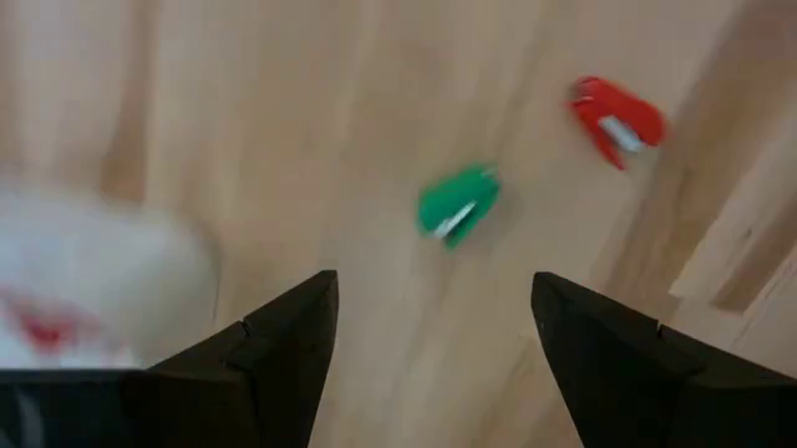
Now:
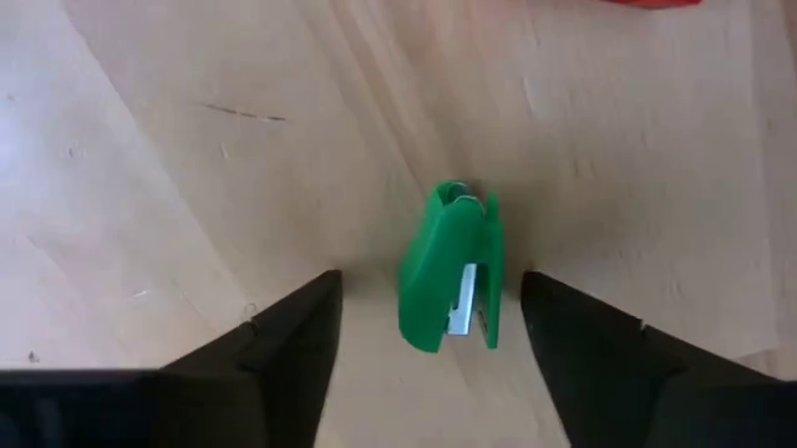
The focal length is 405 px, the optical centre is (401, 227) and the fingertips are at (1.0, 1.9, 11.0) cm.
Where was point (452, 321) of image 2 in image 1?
[441, 227]
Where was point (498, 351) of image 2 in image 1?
[453, 252]
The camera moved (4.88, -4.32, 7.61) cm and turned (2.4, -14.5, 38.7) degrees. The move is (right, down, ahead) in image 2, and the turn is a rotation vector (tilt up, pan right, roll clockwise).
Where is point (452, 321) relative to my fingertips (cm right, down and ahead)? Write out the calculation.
Same point in image 1: (441, 227)
Lens distortion: small
Without the rotation = (441, 227) rotated by (-2.4, 14.5, -38.7) degrees = (538, 182)
Shift in y = 182 - 321 = -139 px
Pixels from centre = 182 - 227 = -45 px
Depth = (focal length × move down - pixels from centre × move ahead) / shift = (405 × (-4.32) - (-45) × 7.61) / (-139) = (-1749.6 - (-342.45)) / (-139) = -1407.15 / (-139) = 10.1 cm
Right of the camera = (x - centre x) × depth / focal length = (452 - 401) × 10.1 / 405 = 1.3 cm
Down from the camera = (y - centre y) × depth / focal length = (321 - 227) × 10.1 / 405 = 2.3 cm
From the fingertips = (right, down, depth) - fingertips = (1.3, 2.3, 10.1) - (1.0, 1.9, 11.0) = (0.3, 0.4, -0.9) cm
Is that point where the fingertips would close? yes
